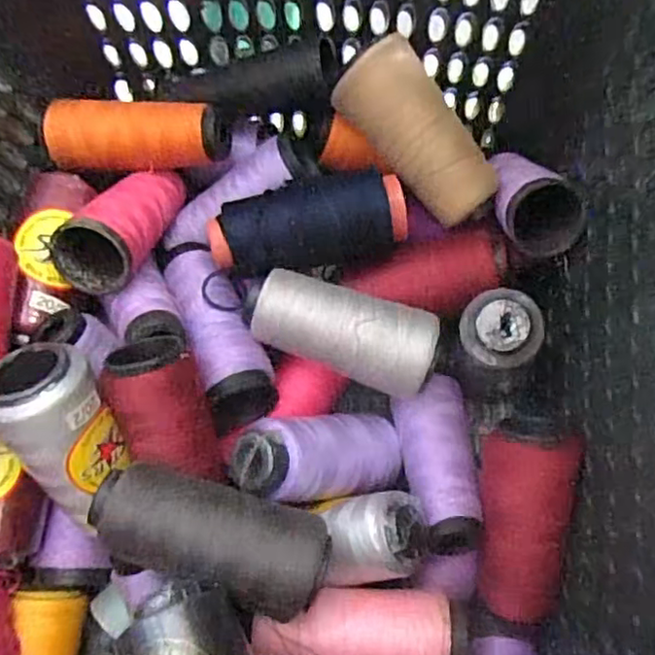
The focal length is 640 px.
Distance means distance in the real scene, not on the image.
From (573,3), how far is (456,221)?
129mm

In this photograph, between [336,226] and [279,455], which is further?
[336,226]

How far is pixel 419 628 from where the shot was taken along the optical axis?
320 mm

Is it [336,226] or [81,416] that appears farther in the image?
[336,226]

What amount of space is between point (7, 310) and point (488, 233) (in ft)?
0.897

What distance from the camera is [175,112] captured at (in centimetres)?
40.9

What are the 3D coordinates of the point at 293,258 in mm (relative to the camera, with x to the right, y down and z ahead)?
(-20, -42, 399)

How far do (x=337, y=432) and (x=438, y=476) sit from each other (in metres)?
0.062

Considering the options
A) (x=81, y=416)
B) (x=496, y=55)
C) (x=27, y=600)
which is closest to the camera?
(x=81, y=416)

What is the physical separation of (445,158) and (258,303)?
0.453 ft

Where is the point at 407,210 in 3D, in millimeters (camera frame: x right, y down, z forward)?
(50, -71, 398)

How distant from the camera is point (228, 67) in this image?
427 millimetres

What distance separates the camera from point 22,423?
0.956 feet

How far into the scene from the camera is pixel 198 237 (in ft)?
1.391

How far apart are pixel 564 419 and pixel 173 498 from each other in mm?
215

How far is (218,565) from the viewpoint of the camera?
0.993ft

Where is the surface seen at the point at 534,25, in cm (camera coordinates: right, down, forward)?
(12.0, -17.3, 38.1)

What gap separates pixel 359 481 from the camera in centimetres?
36.5

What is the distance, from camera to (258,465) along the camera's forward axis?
1.056ft

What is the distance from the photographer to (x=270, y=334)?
1.225 ft

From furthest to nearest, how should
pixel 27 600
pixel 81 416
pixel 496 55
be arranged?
pixel 496 55 → pixel 27 600 → pixel 81 416

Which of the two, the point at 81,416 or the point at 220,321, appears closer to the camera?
the point at 81,416

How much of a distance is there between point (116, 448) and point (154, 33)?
0.829 ft
